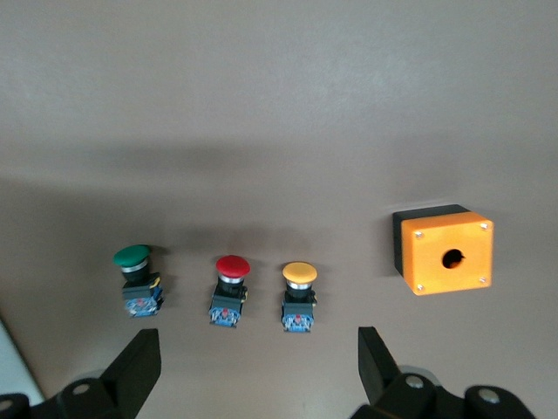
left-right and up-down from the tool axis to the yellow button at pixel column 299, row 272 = right by 0.034 m, down by 0.034 m
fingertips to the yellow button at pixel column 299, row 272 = 0.217 m
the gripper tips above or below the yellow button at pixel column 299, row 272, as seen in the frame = below
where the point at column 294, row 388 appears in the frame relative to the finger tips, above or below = below
